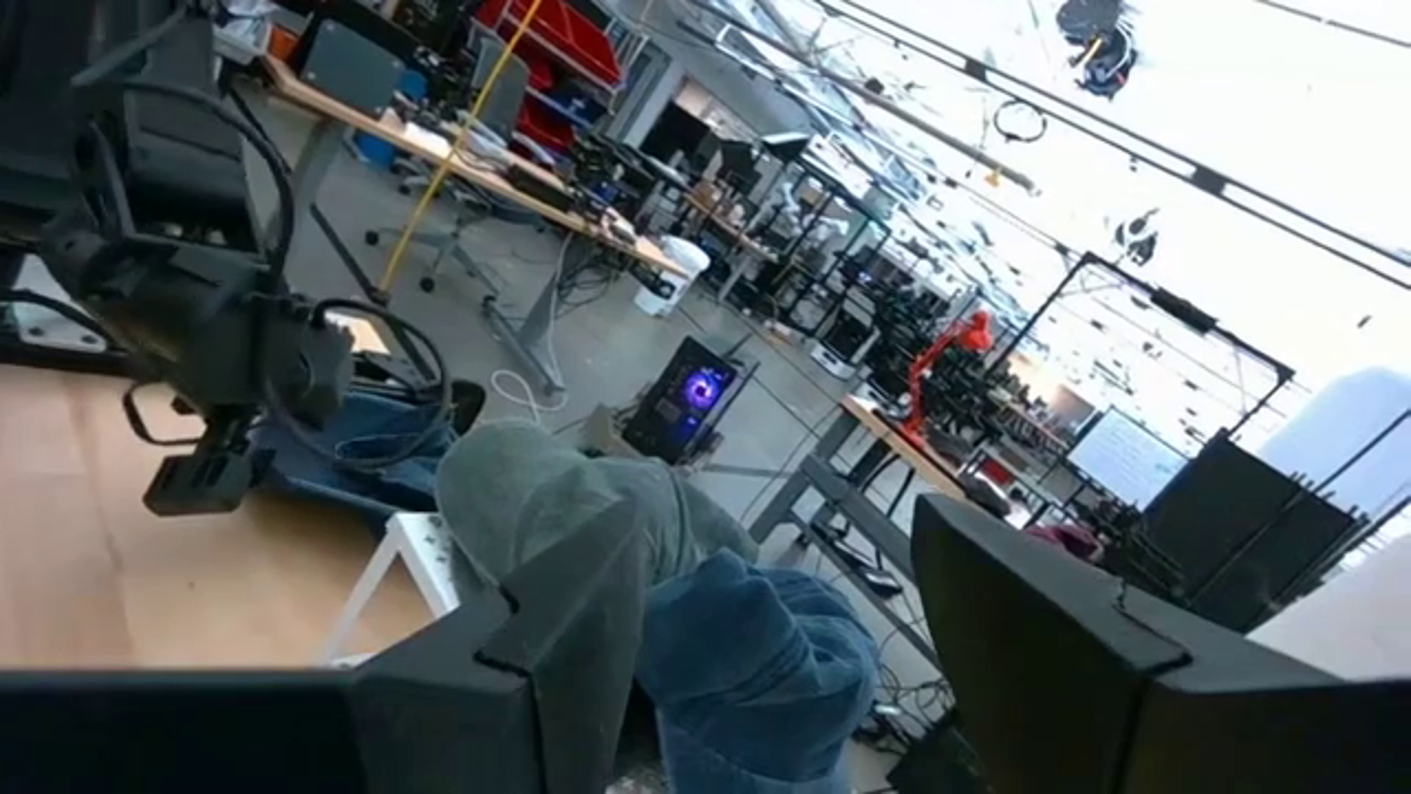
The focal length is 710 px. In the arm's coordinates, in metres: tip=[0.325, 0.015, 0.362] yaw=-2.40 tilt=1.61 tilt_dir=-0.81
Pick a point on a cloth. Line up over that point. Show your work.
Cloth: pixel (757, 660)
Spot straight below the gripper: below the picture
Offset right in the picture: about 0.098 m
Offset up in the picture: about 0.181 m
Picture right, in the arm's axes = (cos(yaw), sin(yaw)) = (cos(-2.40), sin(-2.40)) = (-0.737, -0.675)
Picture up, in the arm's axes = (-sin(yaw), cos(yaw)) = (0.675, -0.737)
Move = offset right * picture right + offset up * picture up = 0.098 * (-0.737, -0.675) + 0.181 * (0.675, -0.737) = (0.050, -0.200) m
New position = tip + move = (0.325, 0.015) + (0.050, -0.200) = (0.375, -0.185) m
Distance to move = sqrt(0.050^2 + (-0.200)^2) = 0.206 m
Already lined up (within 0.02 m)? 0.206 >= 0.02, so no
